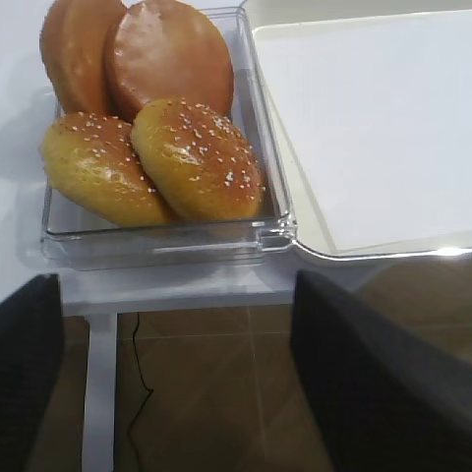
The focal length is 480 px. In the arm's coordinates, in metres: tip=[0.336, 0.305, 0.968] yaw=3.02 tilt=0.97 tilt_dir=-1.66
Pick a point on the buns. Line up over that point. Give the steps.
Buns: at (151, 147)
Going straight down, the gripper lands at: (186, 431)
Error right in the picture: about -0.012 m
Error up in the picture: about 0.121 m
Picture right, in the arm's axes = (cos(yaw), sin(yaw)) = (cos(3.02), sin(3.02)) = (-0.993, 0.121)
Picture up, in the arm's axes = (-sin(yaw), cos(yaw)) = (-0.121, -0.993)
Move = error right * picture right + error up * picture up = -0.012 * (-0.993, 0.121) + 0.121 * (-0.121, -0.993) = (-0.003, -0.122) m
Goal = tip + move = (0.336, 0.305) + (-0.003, -0.122) = (0.333, 0.183) m
Distance to move = sqrt((-0.003)^2 + (-0.122)^2) = 0.122 m
Lined up before the move (within 0.02 m)? 0.122 >= 0.02, so no
